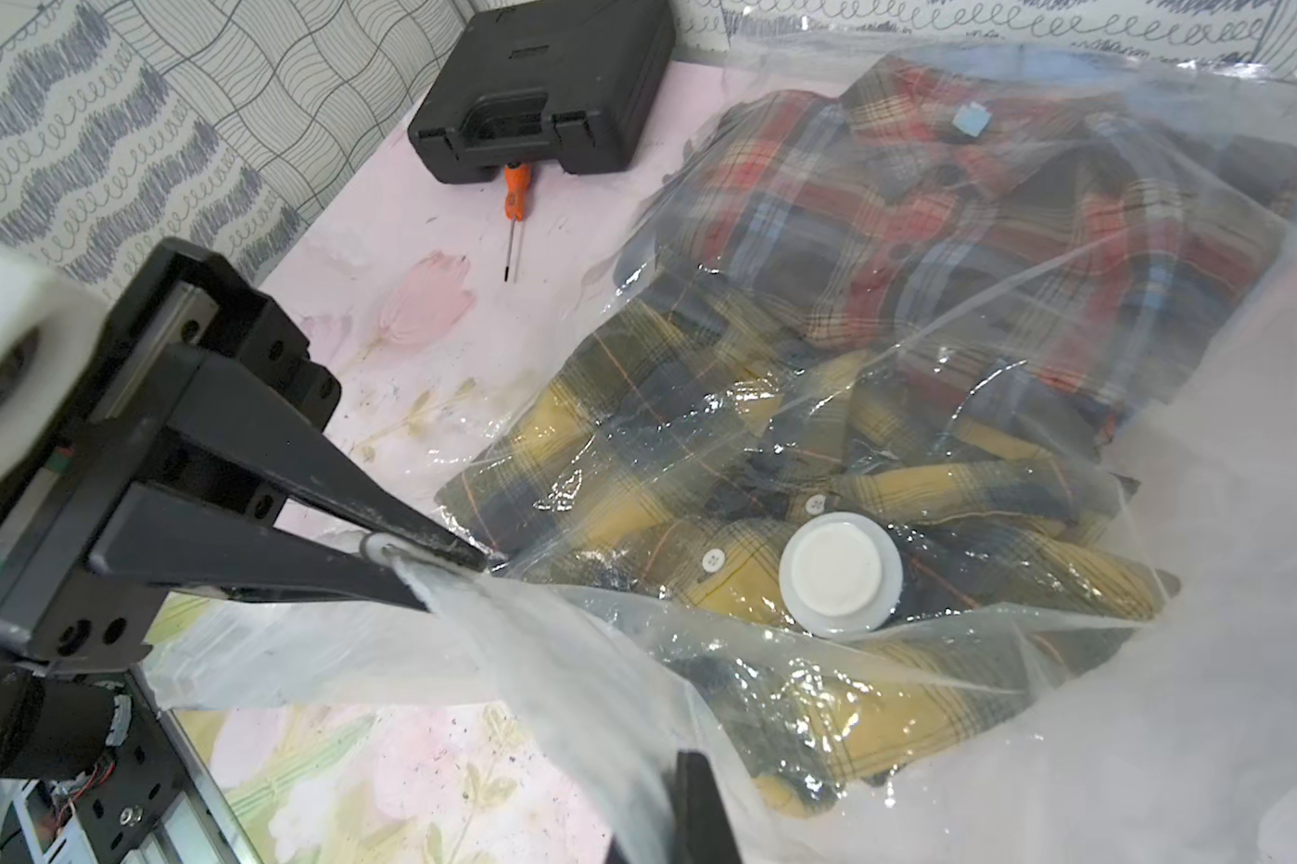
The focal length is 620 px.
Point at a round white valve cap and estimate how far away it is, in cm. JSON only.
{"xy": [845, 607], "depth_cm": 26.6}
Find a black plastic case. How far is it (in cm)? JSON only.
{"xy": [554, 67], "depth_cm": 57.5}
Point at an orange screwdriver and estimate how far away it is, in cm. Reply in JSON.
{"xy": [517, 175], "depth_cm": 60.3}
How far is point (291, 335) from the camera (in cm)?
19.0
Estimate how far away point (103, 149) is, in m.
0.592
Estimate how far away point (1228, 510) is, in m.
0.316
